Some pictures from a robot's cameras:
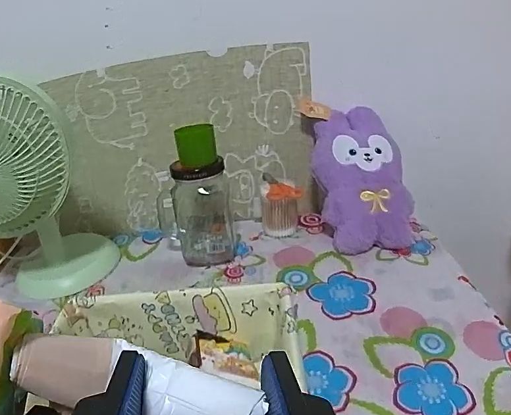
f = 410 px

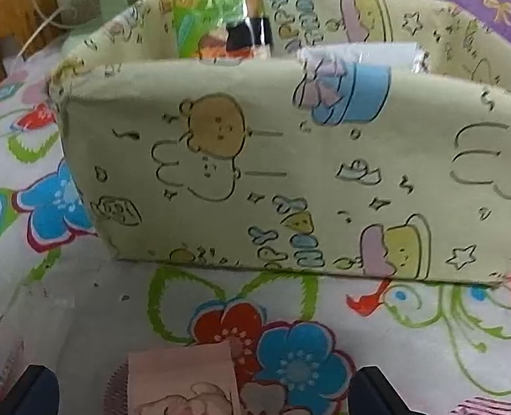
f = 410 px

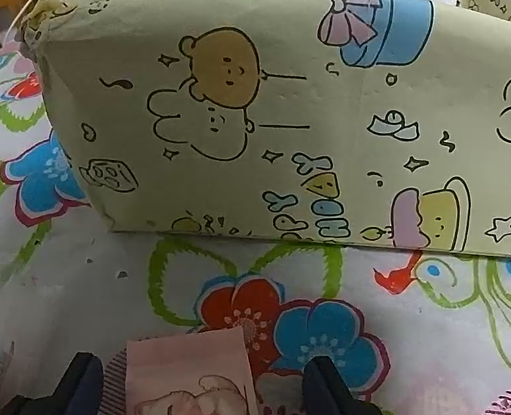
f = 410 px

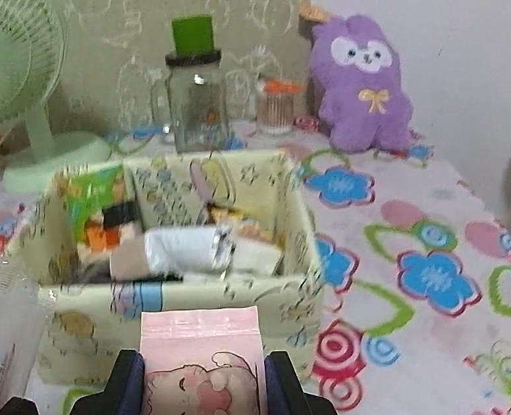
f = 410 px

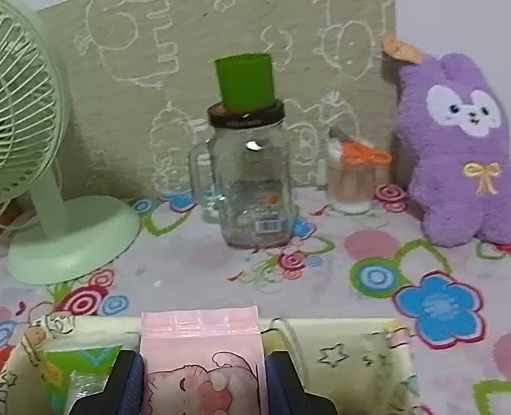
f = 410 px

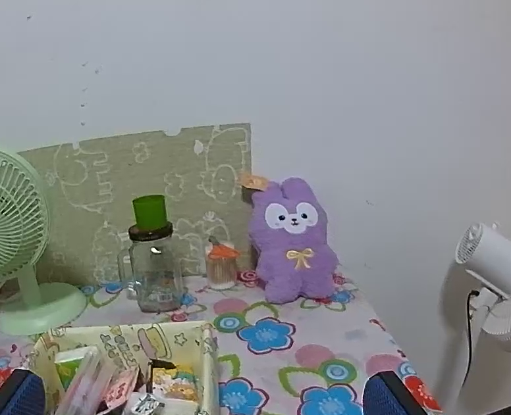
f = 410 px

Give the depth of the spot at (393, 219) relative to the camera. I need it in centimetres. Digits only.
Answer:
80.7
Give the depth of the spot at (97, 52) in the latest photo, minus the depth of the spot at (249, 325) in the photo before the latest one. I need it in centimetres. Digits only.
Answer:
52.4
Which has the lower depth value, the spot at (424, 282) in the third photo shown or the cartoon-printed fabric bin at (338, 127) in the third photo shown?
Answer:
cartoon-printed fabric bin at (338, 127) in the third photo shown
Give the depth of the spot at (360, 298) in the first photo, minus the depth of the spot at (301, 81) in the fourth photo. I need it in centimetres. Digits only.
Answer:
-18.4
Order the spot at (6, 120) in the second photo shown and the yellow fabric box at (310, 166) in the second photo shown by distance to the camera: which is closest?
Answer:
yellow fabric box at (310, 166) in the second photo shown
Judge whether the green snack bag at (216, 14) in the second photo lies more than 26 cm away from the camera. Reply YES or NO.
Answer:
NO
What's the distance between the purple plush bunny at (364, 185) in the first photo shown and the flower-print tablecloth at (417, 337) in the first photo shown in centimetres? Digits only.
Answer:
22.5
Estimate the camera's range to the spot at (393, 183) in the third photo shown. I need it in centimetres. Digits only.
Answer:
12.5
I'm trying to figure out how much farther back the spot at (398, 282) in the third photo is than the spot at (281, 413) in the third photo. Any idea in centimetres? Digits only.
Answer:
3.1
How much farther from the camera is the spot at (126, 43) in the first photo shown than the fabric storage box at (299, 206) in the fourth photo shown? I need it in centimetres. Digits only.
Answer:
30.6
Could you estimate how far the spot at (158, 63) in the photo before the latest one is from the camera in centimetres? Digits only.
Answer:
46.0
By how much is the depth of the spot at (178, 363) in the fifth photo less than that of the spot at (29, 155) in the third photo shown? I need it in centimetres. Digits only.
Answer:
9.9
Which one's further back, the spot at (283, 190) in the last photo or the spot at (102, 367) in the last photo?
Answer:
spot at (283, 190) in the last photo
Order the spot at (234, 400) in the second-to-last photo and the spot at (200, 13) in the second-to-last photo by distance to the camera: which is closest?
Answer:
spot at (234, 400) in the second-to-last photo
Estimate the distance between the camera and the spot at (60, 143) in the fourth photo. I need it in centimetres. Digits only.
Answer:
57.2
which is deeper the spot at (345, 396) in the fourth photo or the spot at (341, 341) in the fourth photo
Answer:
spot at (341, 341) in the fourth photo
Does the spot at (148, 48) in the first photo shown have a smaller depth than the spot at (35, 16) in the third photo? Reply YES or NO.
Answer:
NO
